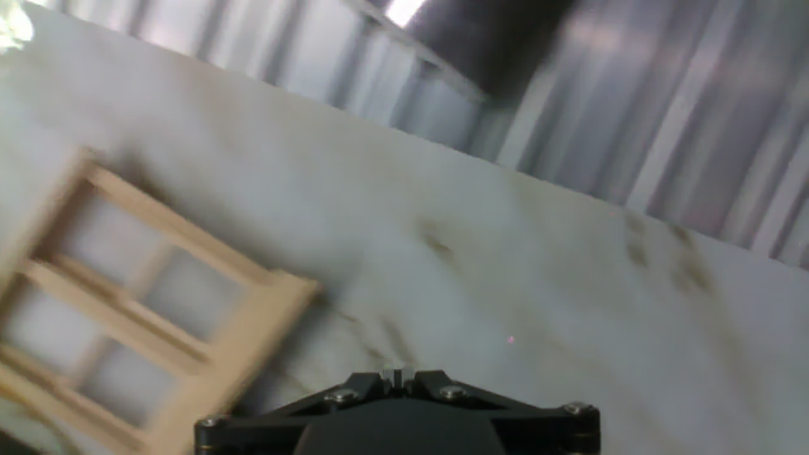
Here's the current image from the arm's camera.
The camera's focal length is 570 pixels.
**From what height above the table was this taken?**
32.0 cm.

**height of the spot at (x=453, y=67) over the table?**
0.0 cm.

